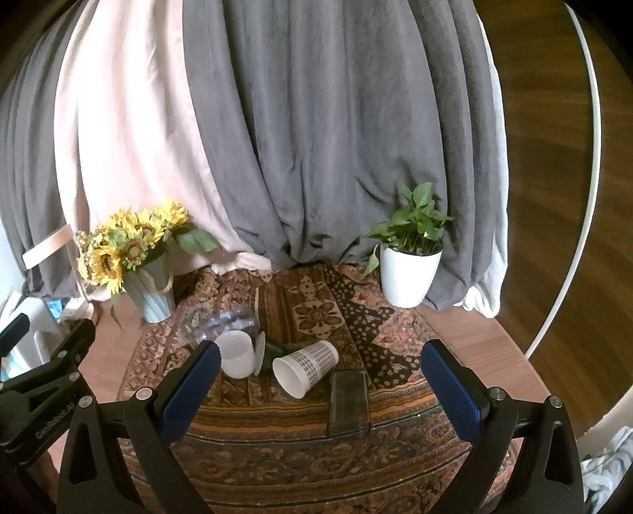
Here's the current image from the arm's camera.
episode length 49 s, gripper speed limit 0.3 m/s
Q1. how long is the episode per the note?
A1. The episode is 49 s long.

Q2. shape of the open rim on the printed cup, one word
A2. Round

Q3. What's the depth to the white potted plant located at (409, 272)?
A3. Approximately 0.487 m.

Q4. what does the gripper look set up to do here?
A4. It looks set to pick up or sort the items lying on the table.

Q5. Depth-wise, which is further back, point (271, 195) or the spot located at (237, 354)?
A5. Point (271, 195).

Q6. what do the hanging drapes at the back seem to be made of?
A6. Soft fabric

